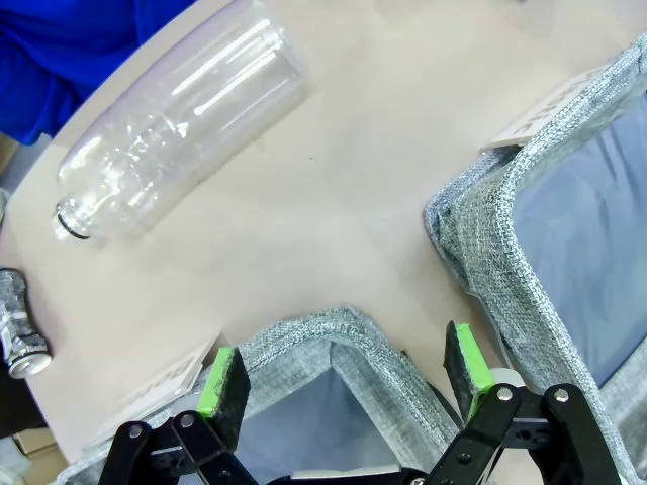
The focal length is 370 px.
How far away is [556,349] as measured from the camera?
127 millimetres

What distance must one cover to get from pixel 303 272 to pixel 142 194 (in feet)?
0.462

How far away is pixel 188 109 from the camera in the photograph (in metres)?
0.230

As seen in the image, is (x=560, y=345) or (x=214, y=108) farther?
(x=214, y=108)

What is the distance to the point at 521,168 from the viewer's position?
0.124 meters

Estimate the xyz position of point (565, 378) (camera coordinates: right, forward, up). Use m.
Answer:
(0.110, 0.133, -0.059)

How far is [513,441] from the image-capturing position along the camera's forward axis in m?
0.086

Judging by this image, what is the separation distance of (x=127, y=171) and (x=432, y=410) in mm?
250

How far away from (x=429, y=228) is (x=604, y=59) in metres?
0.242

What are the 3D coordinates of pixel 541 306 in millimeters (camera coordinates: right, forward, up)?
(83, 122, -22)

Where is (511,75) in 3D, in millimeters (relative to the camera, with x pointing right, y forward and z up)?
(149, 242, 138)

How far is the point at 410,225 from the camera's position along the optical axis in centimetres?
24.7

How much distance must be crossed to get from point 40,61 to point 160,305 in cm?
29.8

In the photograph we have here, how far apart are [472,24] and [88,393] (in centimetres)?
48.5

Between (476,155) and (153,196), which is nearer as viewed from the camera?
(476,155)

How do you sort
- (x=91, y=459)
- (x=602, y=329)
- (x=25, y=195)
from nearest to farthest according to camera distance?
(x=91, y=459) → (x=602, y=329) → (x=25, y=195)

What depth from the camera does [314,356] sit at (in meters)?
0.241

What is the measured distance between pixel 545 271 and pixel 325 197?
0.166 m

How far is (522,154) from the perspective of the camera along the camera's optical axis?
0.127 metres

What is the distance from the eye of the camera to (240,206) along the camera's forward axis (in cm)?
27.0

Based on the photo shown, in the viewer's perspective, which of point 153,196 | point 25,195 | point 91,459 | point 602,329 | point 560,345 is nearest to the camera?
point 560,345

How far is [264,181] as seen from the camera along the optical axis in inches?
10.56
